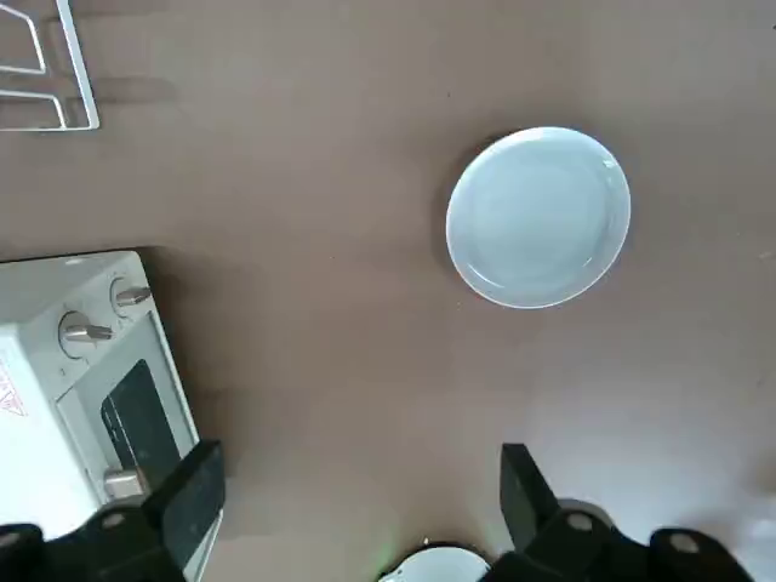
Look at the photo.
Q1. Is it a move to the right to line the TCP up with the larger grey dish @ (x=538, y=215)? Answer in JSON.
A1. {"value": true}

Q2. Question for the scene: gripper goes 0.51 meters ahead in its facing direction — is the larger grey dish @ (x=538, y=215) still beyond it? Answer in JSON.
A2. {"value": false}

